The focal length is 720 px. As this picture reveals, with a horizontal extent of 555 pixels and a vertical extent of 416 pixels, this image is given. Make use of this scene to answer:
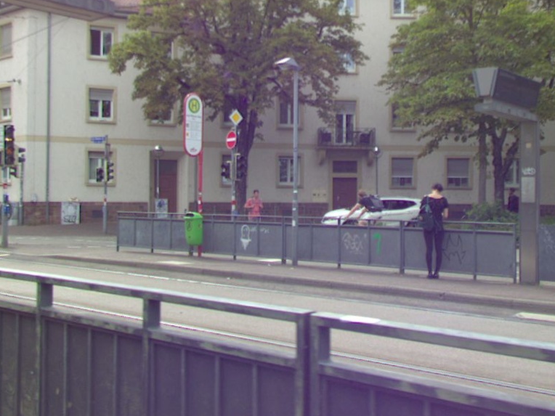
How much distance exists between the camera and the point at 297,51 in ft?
111

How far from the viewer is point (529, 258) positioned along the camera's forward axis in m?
11.5

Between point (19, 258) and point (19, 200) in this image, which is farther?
point (19, 200)

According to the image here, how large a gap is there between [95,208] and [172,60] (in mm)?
8580

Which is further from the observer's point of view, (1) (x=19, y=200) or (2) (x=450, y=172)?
(2) (x=450, y=172)

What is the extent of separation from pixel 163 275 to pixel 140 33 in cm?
1840

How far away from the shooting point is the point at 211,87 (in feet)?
98.5

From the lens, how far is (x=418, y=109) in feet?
76.2

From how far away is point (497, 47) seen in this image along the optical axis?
22.0 m

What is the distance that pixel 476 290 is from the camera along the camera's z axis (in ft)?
32.8

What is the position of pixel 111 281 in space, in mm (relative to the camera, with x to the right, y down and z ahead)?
(-2880, 1224, 12716)

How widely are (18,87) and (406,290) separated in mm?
28118

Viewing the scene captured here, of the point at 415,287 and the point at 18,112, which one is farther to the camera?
the point at 18,112

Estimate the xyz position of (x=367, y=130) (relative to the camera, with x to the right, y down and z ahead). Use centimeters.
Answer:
(484, -412, 3883)

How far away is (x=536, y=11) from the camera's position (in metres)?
22.3

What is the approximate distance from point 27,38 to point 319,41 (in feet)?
44.8

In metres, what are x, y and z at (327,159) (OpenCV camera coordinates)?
(2.69, -2.56, 38.67)

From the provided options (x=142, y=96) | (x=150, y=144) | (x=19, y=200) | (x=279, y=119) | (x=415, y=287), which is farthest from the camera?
(x=279, y=119)

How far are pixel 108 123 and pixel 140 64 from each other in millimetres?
6880

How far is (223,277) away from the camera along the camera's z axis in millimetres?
13021

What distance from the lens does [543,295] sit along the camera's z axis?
970 centimetres

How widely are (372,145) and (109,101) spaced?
44.6 feet

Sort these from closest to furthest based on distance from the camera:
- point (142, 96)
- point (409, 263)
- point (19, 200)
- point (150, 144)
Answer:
1. point (409, 263)
2. point (142, 96)
3. point (19, 200)
4. point (150, 144)
